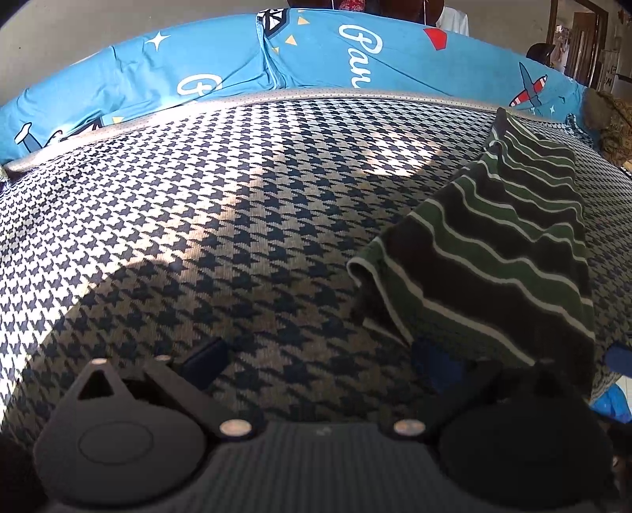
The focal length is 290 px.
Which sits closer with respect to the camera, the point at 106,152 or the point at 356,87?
the point at 106,152

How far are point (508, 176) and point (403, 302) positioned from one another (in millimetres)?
244

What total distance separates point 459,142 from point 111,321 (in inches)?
16.88

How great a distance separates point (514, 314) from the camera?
0.504 ft

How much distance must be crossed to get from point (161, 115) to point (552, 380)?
542 millimetres

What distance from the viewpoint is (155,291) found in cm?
17.0

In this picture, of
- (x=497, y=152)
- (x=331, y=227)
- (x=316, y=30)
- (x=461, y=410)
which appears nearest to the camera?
(x=461, y=410)

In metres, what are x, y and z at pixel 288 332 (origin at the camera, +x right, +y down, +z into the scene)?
(-0.018, 0.033, 0.155)

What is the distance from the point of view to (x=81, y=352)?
5.29 inches

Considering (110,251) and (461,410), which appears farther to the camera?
(110,251)

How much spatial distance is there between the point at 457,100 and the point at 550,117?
36.9 centimetres

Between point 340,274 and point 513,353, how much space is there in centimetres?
11.7

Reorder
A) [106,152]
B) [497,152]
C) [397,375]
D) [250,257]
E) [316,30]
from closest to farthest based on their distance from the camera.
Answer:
[397,375] → [250,257] → [497,152] → [106,152] → [316,30]

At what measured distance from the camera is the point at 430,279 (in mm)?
171

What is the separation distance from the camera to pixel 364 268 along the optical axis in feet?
0.54

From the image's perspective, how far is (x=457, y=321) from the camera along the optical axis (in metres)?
0.15

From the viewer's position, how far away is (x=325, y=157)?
0.956ft

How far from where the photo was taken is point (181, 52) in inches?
13.60

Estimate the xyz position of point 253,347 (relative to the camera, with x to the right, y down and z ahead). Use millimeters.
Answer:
(-36, 40, 148)

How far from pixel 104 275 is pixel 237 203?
4.95 inches

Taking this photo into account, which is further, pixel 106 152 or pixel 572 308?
pixel 106 152

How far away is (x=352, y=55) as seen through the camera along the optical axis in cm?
41.6

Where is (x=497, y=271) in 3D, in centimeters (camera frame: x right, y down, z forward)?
(12.1, 0.0, 17.8)
